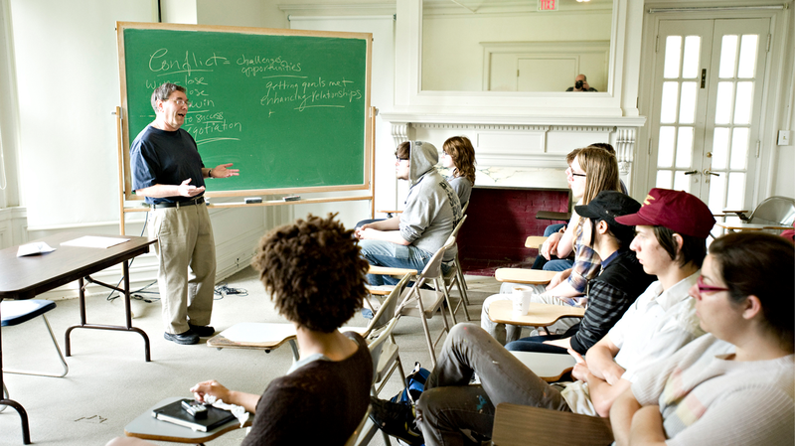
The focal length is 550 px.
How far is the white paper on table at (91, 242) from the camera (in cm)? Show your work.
Edges: (60, 244), (130, 239)
Real size ≈ 37.0 cm
Apparent size = √((130 − 60)² + (244 − 239)²) = 70 px
Distance from the camera = focal length × real size ÷ apparent size = 550 × 37.0 ÷ 70 = 290.7 cm
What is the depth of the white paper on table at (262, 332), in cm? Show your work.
Edges: (219, 333), (296, 333)
Real size ≈ 26.9 cm
Apparent size = 296 − 219 = 77 px
Distance from the camera = focal length × real size ÷ apparent size = 550 × 26.9 ÷ 77 = 192.1 cm
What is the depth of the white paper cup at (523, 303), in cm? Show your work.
Edges: (522, 285), (520, 316)
Real size ≈ 11.9 cm
Apparent size = √((522 − 520)² + (316 − 285)²) = 31 px
Distance from the camera = focal length × real size ÷ apparent size = 550 × 11.9 ÷ 31 = 211.1 cm
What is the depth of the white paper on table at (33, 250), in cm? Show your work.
Edges: (16, 254), (55, 248)
Real size ≈ 19.1 cm
Apparent size = √((55 − 16)² + (254 − 248)²) = 39 px
Distance from the camera = focal length × real size ÷ apparent size = 550 × 19.1 ÷ 39 = 269.4 cm
